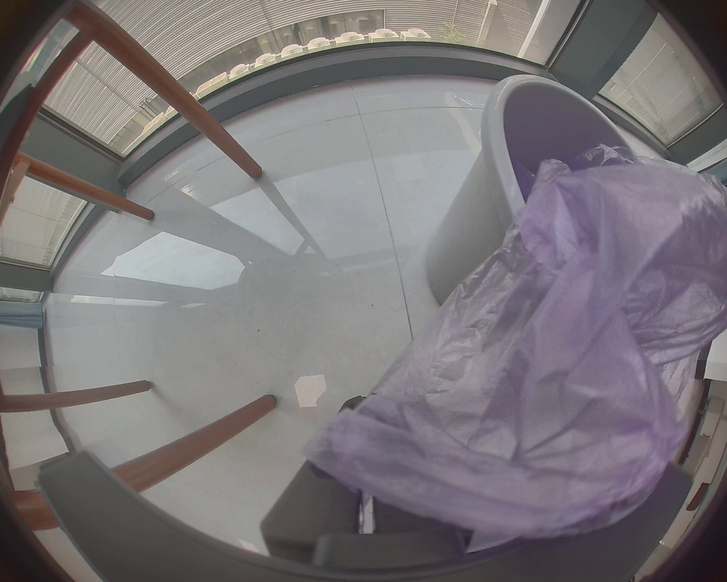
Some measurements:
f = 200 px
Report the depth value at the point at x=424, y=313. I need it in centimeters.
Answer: 29.4
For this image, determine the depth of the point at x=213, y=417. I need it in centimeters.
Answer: 29.2
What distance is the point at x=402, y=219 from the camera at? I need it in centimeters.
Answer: 30.9
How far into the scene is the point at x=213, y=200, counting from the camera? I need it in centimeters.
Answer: 33.3
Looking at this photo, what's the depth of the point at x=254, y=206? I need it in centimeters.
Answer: 32.6
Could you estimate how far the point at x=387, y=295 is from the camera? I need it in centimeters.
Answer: 30.0
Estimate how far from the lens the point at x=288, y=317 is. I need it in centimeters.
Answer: 30.5
